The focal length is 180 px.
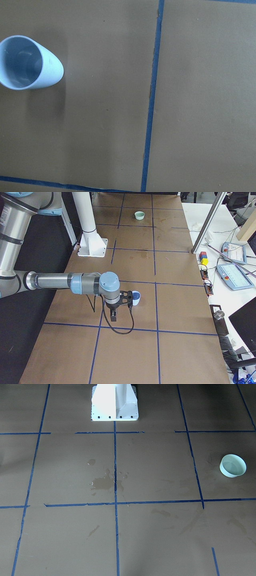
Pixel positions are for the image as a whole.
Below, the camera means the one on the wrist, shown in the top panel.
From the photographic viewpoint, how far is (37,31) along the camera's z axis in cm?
37.2

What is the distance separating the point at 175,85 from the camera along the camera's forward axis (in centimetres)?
36.4

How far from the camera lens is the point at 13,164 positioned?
37.9 centimetres

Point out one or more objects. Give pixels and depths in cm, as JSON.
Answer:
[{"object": "cup", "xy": [28, 62], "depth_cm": 33.9}]

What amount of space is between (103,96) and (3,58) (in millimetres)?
178

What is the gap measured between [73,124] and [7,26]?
0.240 metres

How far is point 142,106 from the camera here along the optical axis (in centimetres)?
36.7

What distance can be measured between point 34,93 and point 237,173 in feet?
1.427

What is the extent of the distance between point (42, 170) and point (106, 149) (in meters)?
0.140

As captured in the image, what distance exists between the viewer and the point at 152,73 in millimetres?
366

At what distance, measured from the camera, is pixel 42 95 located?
37.4 centimetres

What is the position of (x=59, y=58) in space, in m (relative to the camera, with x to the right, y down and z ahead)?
(-0.140, -0.075, 0.372)

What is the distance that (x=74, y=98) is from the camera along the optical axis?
37.2 cm

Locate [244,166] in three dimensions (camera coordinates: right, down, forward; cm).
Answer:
(22.9, 14.0, 36.1)

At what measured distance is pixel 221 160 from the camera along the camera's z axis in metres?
0.363
